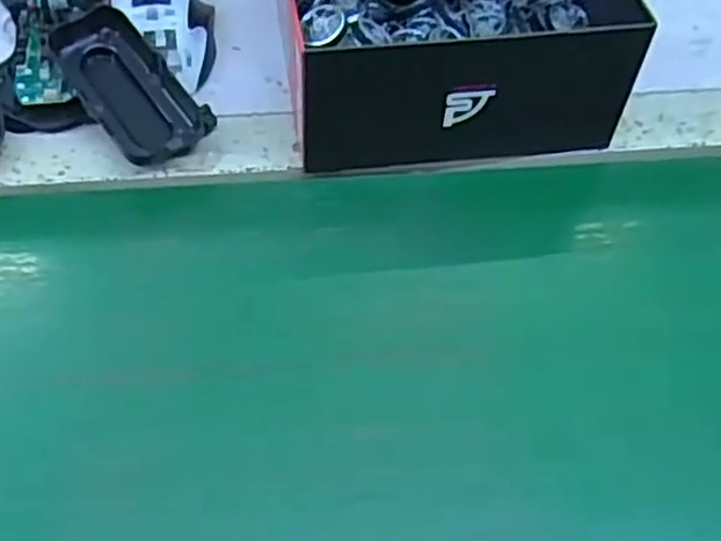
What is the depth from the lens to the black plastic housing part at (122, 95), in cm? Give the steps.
Opposite edges: (65, 22), (187, 154)
True size across the view: about 10.9 cm
Apparent size = sqrt((187 - 65)^2 + (154 - 22)^2) = 180 px
Focal length: about 790 px
Distance = focal length * true size / apparent size = 790 * 10.9 / 180 = 47.8 cm
